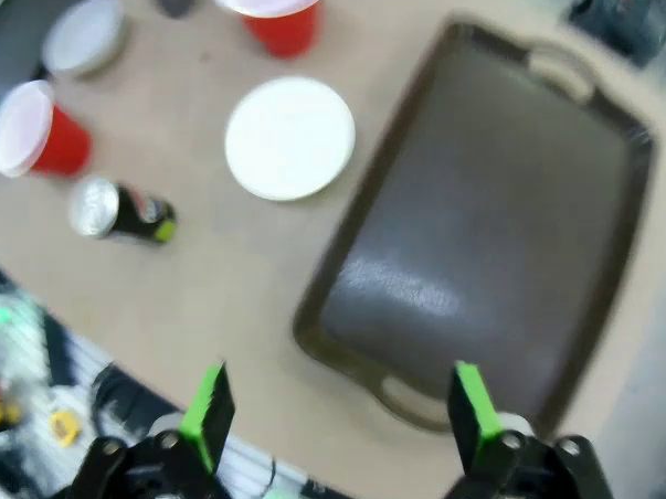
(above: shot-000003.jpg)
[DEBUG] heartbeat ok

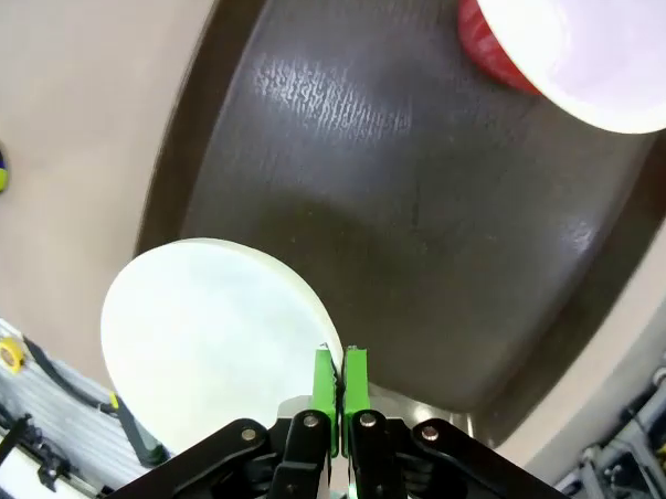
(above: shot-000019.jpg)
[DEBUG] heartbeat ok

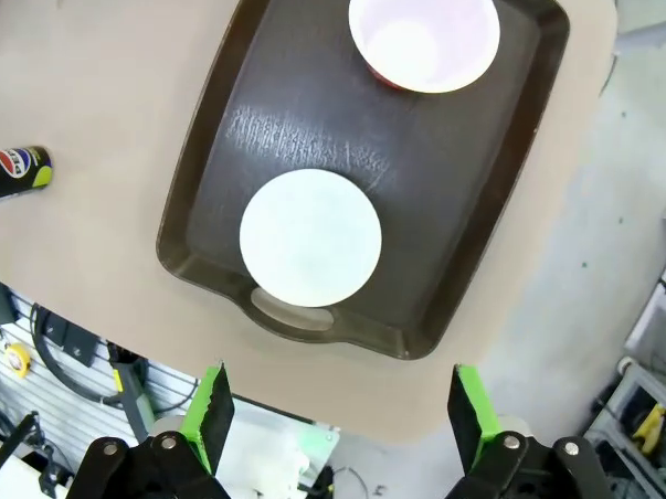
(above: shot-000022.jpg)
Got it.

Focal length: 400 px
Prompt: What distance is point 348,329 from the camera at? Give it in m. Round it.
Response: 0.38

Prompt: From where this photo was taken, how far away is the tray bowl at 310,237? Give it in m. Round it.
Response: 0.31

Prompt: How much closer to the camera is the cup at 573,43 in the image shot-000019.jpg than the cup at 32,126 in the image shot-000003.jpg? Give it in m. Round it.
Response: 0.22

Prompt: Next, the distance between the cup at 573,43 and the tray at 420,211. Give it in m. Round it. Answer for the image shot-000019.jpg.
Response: 0.14

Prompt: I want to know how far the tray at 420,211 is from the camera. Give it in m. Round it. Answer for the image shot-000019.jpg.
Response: 0.23

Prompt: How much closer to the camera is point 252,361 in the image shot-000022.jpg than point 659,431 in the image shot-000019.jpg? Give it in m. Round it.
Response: 0.70

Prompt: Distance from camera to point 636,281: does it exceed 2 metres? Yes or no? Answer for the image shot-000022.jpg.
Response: no

